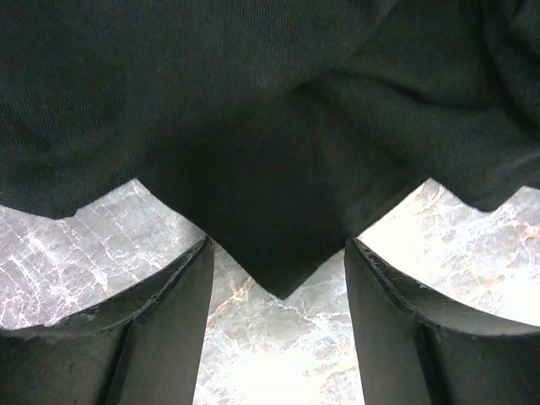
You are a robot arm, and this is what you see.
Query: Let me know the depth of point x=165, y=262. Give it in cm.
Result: Roughly 15.3 centimetres
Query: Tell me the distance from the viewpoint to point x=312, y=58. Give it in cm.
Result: Roughly 10.5 centimetres
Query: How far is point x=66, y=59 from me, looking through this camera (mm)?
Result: Roughly 100 millimetres
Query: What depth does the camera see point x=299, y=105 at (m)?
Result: Roughly 0.130 metres
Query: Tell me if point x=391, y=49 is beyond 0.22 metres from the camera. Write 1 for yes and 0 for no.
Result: 0
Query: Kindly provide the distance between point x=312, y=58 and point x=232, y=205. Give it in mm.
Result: Roughly 63 millimetres
